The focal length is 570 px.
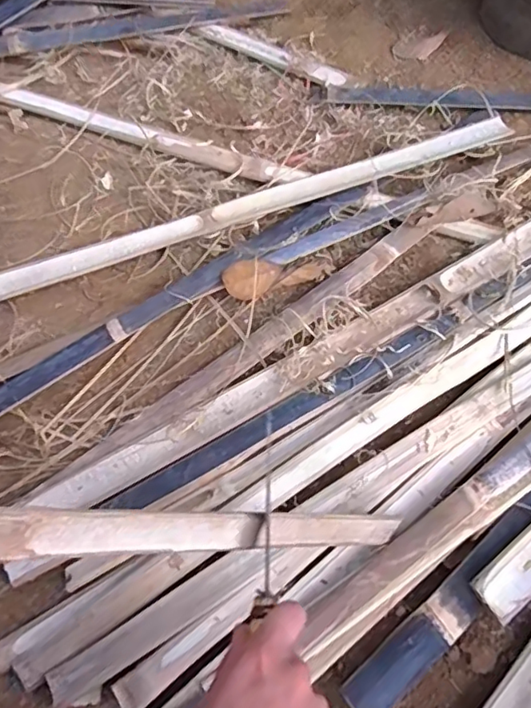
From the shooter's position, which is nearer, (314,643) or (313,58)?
(314,643)

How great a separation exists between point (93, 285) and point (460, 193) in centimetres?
46.7

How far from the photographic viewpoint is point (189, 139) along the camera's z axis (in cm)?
78.1

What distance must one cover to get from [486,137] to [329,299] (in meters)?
0.33

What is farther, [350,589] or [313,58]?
[313,58]

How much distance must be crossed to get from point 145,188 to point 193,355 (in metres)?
0.25

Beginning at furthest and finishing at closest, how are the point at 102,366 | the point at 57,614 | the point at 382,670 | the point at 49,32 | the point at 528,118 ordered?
the point at 49,32 > the point at 528,118 > the point at 102,366 > the point at 57,614 > the point at 382,670

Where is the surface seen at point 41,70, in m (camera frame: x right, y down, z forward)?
(-0.335, -0.429, 0.858)

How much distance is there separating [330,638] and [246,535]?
175 millimetres

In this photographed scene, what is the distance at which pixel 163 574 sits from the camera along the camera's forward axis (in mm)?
558

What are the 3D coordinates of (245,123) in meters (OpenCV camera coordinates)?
(-0.029, -0.338, 0.813)

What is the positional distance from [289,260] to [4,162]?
0.43m

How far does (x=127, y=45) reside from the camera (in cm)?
88.5

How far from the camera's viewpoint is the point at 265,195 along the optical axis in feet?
2.33

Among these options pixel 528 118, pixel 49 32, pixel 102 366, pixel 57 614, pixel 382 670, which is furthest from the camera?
pixel 49 32

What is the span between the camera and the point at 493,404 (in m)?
0.57

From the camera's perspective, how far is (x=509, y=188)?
0.71m

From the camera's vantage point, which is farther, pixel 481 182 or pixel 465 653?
pixel 481 182

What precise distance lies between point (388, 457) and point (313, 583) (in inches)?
5.34

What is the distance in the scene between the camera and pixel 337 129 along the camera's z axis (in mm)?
779

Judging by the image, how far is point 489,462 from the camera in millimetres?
553

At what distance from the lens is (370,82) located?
2.647 ft

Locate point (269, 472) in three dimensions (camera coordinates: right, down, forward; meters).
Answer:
(0.006, 0.116, 0.578)
